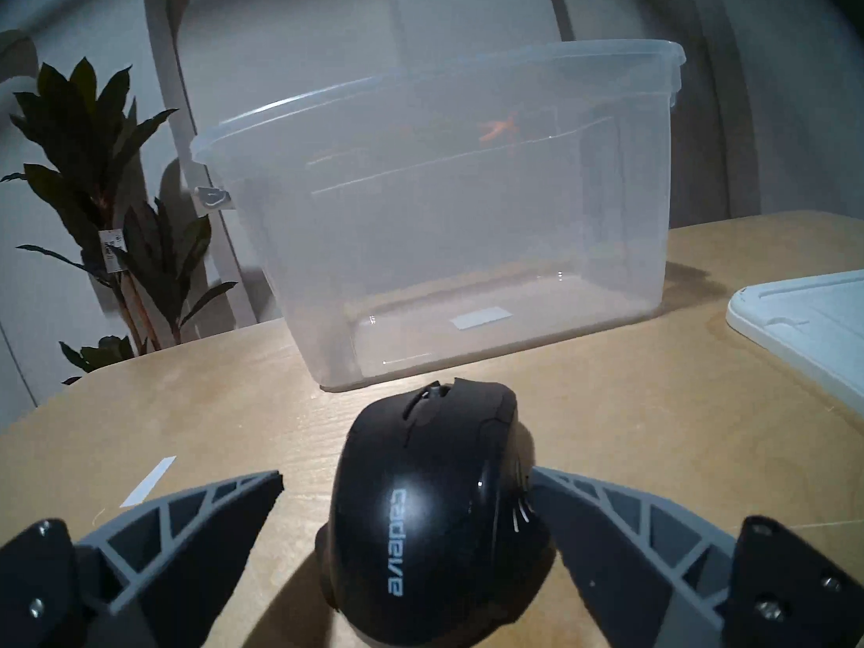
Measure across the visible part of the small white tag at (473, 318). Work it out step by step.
Real size ~ 3.3 cm
Edges: (454, 324), (506, 310)
Size in pixels = sqrt((506 - 454)**2 + (324 - 310)**2) = 54 px
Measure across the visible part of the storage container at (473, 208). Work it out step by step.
Real size ~ 15.9 cm
Edges: (430, 71), (494, 353)
Size in pixels = sqrt((494 - 430)**2 + (353 - 71)**2) = 289 px
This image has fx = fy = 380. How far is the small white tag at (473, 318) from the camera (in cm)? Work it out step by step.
Distance from the camera = focal length * real size / size in pixels = 380 * 3.3 / 54 = 23.2 cm
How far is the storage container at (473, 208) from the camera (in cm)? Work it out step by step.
Distance from the camera = focal length * real size / size in pixels = 380 * 15.9 / 289 = 20.9 cm
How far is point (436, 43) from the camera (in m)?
1.07
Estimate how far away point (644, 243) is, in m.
0.22
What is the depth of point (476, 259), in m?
0.21
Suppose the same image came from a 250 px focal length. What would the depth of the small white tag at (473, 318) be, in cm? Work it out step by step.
Distance from the camera = focal length * real size / size in pixels = 250 * 3.3 / 54 = 15.3 cm
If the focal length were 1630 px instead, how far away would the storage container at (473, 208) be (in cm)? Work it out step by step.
Distance from the camera = focal length * real size / size in pixels = 1630 * 15.9 / 289 = 89.7 cm
